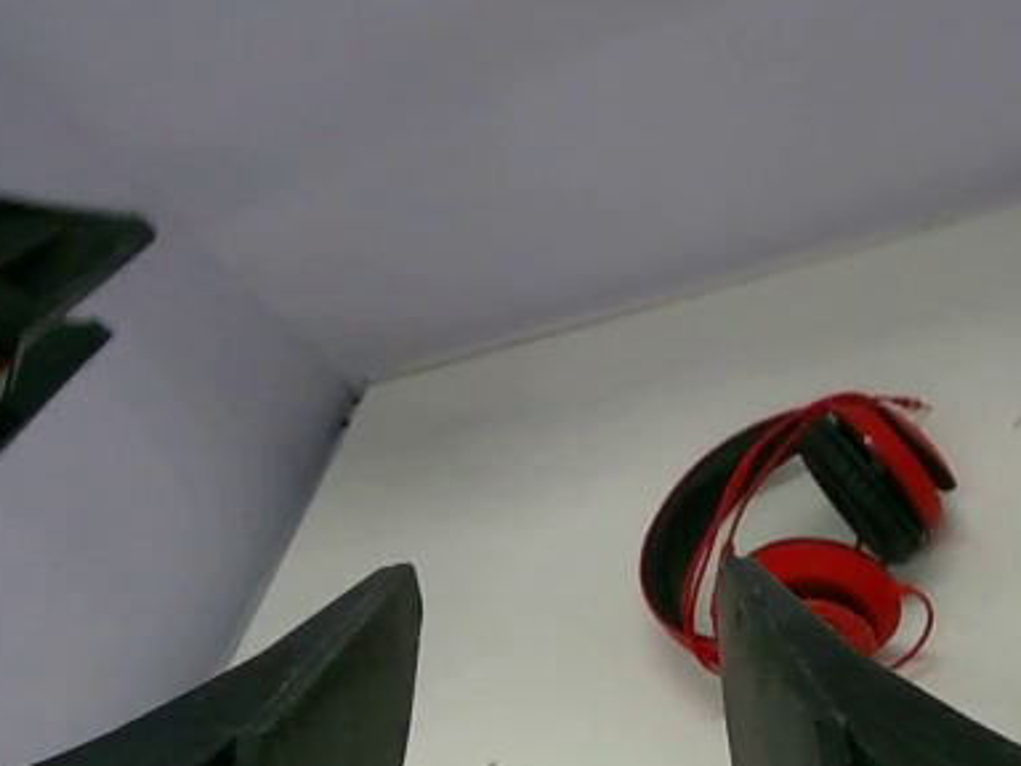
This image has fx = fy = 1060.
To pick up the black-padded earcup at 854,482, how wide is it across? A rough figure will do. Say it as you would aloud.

three centimetres

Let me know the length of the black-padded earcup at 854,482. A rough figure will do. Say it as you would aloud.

eight centimetres

